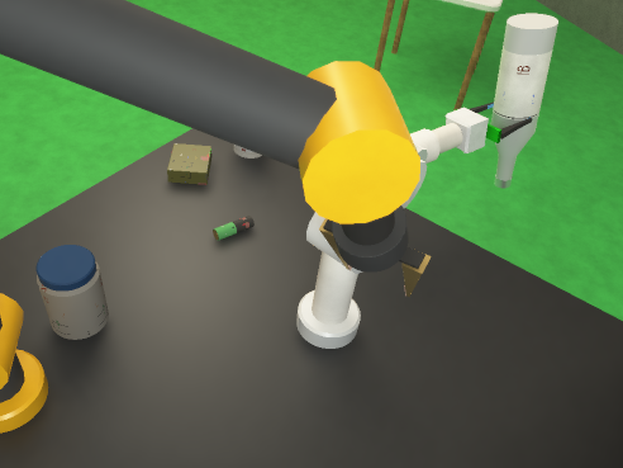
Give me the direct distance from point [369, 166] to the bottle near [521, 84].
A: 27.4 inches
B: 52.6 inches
A

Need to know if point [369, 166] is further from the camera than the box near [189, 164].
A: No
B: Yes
A

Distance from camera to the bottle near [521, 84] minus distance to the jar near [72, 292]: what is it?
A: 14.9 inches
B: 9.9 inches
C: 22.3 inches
B

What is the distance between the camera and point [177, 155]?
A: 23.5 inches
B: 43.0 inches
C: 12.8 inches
B

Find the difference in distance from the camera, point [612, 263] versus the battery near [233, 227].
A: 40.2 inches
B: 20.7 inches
A

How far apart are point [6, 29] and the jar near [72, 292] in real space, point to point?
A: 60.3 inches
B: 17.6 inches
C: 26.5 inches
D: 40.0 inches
B

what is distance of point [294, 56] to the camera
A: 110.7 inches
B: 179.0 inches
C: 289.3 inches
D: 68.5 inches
A

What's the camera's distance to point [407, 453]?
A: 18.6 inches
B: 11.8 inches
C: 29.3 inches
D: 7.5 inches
C

